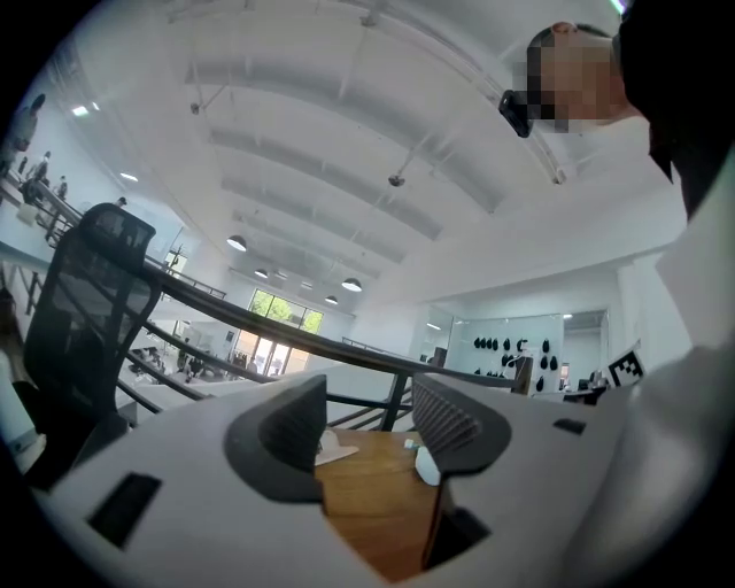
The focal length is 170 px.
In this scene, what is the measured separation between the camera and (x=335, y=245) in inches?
203.39

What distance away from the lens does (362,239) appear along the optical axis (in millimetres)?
4676

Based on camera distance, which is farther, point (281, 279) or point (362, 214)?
point (281, 279)

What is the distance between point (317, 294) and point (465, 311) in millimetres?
5022

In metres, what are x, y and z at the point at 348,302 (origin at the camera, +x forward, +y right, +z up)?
(6.821, -0.783, -0.434)

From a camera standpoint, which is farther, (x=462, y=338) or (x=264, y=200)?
(x=462, y=338)

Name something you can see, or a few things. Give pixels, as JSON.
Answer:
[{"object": "zipper pouch", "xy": [425, 466]}]

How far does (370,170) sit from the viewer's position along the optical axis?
9.013 feet

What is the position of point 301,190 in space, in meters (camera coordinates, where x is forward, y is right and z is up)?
(3.523, -1.543, 2.355)

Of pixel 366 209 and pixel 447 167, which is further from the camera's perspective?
pixel 366 209

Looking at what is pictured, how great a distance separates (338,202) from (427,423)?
4250 mm

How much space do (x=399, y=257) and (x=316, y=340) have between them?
15.502 feet

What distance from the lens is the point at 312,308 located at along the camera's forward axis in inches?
241.38

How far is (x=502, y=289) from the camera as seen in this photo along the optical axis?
7.038 ft

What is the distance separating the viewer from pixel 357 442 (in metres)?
0.441

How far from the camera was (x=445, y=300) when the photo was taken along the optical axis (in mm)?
3249

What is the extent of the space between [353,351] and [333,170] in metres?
3.512

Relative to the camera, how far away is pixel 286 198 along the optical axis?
3.879 m
